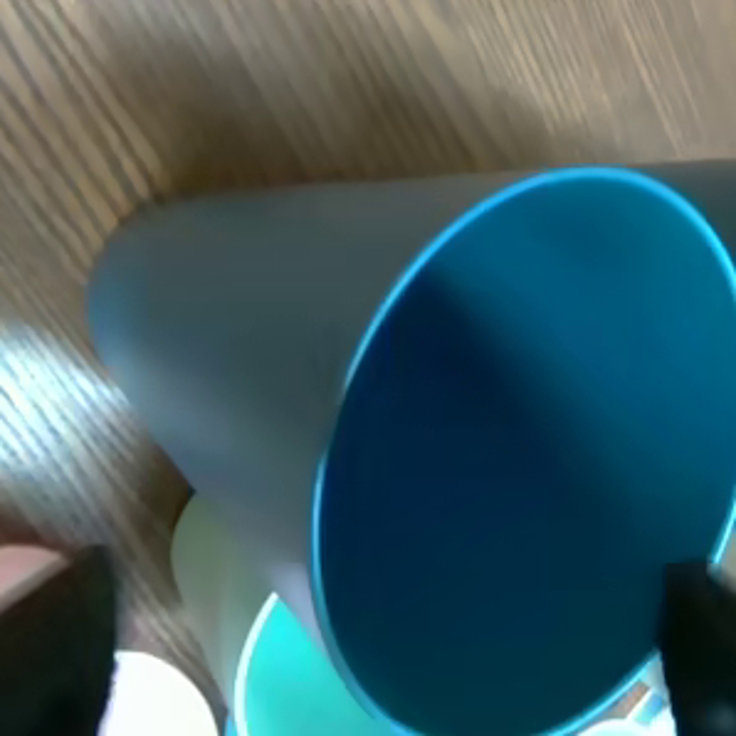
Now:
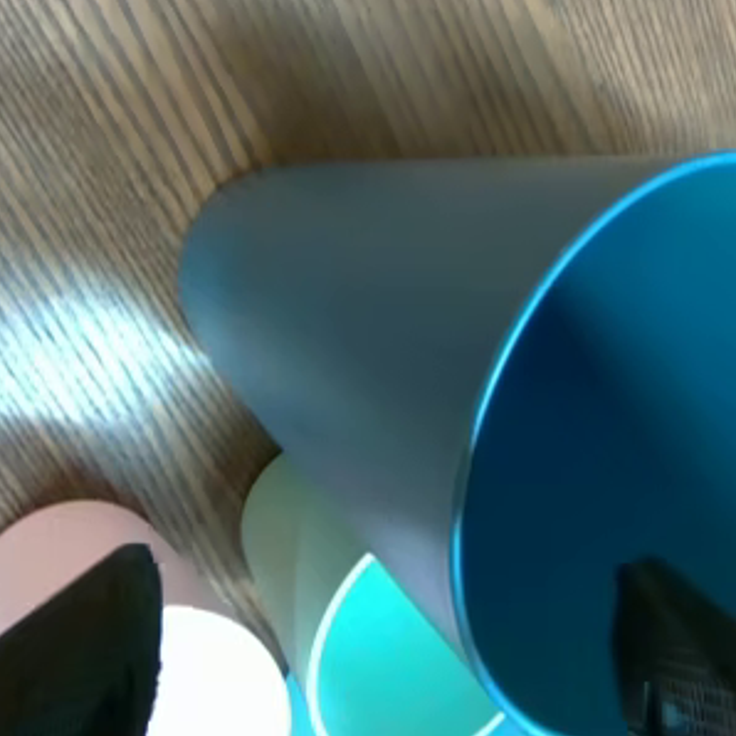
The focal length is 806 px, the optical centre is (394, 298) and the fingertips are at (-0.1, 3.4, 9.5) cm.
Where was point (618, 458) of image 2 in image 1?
[516, 462]
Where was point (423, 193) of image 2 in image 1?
[302, 219]
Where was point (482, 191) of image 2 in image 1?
[341, 218]
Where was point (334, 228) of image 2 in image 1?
[214, 261]
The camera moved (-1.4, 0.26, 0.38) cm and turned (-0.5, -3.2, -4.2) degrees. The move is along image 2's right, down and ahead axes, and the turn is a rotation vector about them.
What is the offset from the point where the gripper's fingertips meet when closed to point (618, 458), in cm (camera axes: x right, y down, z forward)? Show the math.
Match in image 1: (516, 462)
Lens distortion: small
Without the rotation = (516, 462) rotated by (0.5, 3.2, 4.2) degrees = (550, 466)
Disparity in x = 550 - 618 = -68 px
Pixels from centre = 550 - 394 = 156 px
Depth = (focal length × move right - pixels from centre × move ahead) / disparity = (806 × (-1.4) - 156 × 0.38) / (-68) = (-1128.4 - 59.28) / (-68) = -1187.68 / (-68) = 17.5 cm
Right of the camera = (x - centre x) × depth / focal length = (618 - 394) × 17.5 / 806 = 4.9 cm
Down from the camera = (y - centre y) × depth / focal length = (458 - 298) × 17.5 / 806 = 3.5 cm
From the fingertips = (right, down, depth) - fingertips = (4.9, 3.5, 17.5) - (-0.1, 3.4, 9.5) = (5.0, 0.1, 8.0) cm
Between the fingers? no
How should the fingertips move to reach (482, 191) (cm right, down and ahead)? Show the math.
Match in image 1: (341, 218)
Lens distortion: small
Without the rotation = (341, 218) rotated by (0.5, 3.2, 4.2) degrees = (392, 209)
Disparity in x = 392 - 482 = -90 px
Pixels from centre = 392 - 394 = -2 px
Depth = (focal length × move right - pixels from centre × move ahead) / disparity = (806 × (-1.4) - (-2) × 0.38) / (-90) = (-1128.4 - (-0.76)) / (-90) = -1127.64 / (-90) = 12.5 cm
Right of the camera = (x - centre x) × depth / focal length = (482 - 394) × 12.5 / 806 = 1.4 cm
Down from the camera = (y - centre y) × depth / focal length = (191 - 298) × 12.5 / 806 = -1.7 cm
From the fingertips = (right, down, depth) - fingertips = (1.4, -1.7, 12.5) - (-0.1, 3.4, 9.5) = (1.5, -5.1, 3.0) cm
Between the fingers? no
